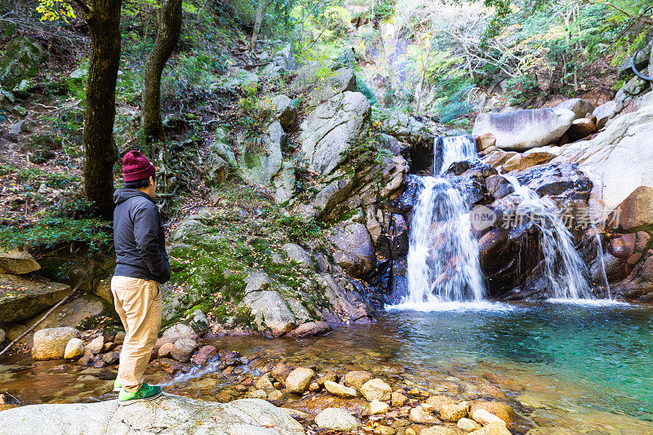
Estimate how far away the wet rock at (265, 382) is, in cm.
332.9
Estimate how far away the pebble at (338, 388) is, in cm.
304.7
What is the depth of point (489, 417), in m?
2.586
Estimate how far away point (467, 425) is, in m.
2.520
